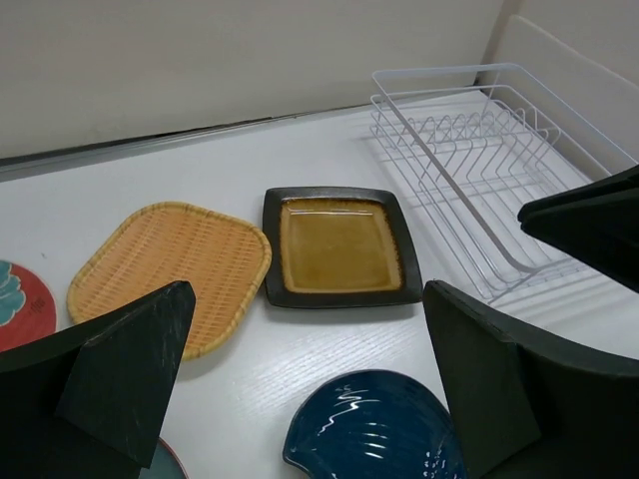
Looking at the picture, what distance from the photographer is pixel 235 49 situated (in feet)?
1.97

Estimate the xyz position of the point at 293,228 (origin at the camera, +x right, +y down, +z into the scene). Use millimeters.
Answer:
(-40, -23, 534)

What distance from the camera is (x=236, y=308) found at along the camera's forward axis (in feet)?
1.39

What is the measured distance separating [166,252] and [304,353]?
0.21m

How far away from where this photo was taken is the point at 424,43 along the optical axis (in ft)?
2.50

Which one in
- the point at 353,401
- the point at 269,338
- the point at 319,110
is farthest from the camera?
the point at 319,110

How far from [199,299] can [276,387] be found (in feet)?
0.43

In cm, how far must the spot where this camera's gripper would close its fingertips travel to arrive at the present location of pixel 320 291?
32.1

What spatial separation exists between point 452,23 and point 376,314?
623mm

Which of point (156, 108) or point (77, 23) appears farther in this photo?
point (156, 108)

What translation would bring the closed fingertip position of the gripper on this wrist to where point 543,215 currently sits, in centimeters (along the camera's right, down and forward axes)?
(14.4, -3.5, 9.3)

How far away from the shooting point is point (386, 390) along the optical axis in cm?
37.6

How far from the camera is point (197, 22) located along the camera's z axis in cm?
54.8

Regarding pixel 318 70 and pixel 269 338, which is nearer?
pixel 269 338

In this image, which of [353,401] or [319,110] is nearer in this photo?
[353,401]

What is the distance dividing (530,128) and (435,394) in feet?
2.07

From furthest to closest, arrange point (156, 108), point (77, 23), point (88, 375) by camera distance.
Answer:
point (156, 108) > point (77, 23) > point (88, 375)

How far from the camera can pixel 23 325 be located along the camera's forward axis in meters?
0.40

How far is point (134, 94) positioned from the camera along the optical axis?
576 mm

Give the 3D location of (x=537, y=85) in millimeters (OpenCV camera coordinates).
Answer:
(443, -329, 794)

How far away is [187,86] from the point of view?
60.6cm

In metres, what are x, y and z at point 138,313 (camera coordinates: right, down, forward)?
(-0.051, 0.019, 0.108)

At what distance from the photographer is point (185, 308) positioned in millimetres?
142

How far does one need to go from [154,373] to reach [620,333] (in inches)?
23.38

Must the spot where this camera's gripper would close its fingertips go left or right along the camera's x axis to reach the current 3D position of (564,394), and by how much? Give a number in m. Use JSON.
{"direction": "right", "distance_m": 0.046}

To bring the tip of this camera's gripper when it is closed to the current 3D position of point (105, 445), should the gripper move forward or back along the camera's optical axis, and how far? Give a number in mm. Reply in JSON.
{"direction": "back", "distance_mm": 58}

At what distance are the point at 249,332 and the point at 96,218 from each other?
26.5 centimetres
